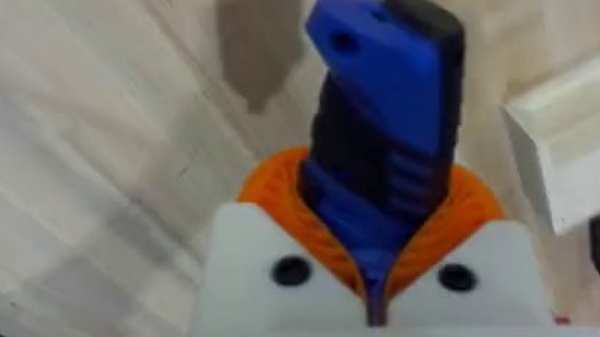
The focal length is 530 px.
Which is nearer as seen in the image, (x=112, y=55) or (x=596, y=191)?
(x=112, y=55)

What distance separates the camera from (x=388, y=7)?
0.520 ft

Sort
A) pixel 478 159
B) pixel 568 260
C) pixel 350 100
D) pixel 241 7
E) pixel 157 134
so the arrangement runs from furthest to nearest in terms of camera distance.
pixel 568 260 → pixel 478 159 → pixel 157 134 → pixel 241 7 → pixel 350 100

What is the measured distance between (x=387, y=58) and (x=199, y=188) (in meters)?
0.268

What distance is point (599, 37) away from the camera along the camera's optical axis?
0.390 m

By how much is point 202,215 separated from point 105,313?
121 mm

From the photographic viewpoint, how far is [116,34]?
320 millimetres

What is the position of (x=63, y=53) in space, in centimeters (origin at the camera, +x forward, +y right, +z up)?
(32.1, -13.6, 6.7)

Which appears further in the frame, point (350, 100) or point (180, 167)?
point (180, 167)

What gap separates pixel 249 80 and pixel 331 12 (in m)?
0.208

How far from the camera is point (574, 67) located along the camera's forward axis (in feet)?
1.316

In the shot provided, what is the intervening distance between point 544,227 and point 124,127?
39.3cm

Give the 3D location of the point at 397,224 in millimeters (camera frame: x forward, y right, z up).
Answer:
(176, 33, -19)

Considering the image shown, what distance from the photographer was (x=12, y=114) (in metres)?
0.336

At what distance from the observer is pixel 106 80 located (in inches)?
13.22

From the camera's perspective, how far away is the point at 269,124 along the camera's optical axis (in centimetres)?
37.6

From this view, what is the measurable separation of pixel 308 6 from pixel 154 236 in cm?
20.6

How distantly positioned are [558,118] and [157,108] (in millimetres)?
290

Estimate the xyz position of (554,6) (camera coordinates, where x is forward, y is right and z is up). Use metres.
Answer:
(0.367, 0.187, 0.119)

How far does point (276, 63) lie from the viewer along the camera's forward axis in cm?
35.0

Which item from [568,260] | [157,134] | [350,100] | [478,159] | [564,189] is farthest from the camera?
[568,260]

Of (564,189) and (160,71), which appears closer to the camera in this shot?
(160,71)

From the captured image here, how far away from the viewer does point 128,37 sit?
32.3 centimetres
